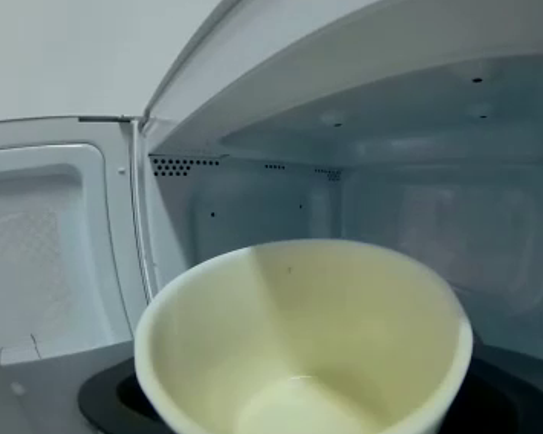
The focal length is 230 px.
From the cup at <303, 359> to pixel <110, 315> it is 0.157 m.
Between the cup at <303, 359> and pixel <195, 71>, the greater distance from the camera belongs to the cup at <303, 359>.
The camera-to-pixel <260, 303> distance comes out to 0.109 m.
